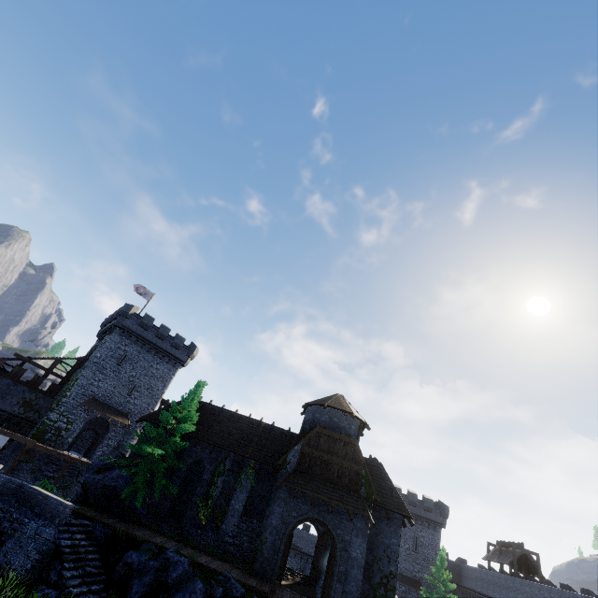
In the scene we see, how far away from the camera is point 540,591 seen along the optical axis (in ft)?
102

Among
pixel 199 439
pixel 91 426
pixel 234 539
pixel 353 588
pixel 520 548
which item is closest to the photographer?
pixel 353 588

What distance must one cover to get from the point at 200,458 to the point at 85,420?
19448 millimetres

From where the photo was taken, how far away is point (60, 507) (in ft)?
45.7

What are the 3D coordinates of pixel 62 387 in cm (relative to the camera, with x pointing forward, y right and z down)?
(3594, -2847, 1061)

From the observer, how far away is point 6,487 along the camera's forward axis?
14.4 m

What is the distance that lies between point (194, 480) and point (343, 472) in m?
11.4

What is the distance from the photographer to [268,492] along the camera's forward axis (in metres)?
22.2

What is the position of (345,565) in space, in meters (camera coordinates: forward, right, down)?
(17.62, 2.73, 15.72)

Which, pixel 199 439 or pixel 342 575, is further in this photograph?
pixel 199 439

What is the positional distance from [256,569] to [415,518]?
136ft

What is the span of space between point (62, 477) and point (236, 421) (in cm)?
2125

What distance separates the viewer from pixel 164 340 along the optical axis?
4150 cm

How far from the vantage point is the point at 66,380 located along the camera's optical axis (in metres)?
36.3

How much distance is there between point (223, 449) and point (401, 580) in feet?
132

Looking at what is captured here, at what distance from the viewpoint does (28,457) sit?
2808cm

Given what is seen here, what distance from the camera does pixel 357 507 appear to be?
18.8 meters

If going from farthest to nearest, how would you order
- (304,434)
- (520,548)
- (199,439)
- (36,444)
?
(520,548), (36,444), (304,434), (199,439)

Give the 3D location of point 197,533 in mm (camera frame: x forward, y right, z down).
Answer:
(20484, -6945, 16035)

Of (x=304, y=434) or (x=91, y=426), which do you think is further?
(x=91, y=426)

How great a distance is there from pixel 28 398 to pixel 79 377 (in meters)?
4.89

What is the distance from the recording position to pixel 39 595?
11617 mm

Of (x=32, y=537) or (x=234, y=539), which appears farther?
(x=234, y=539)
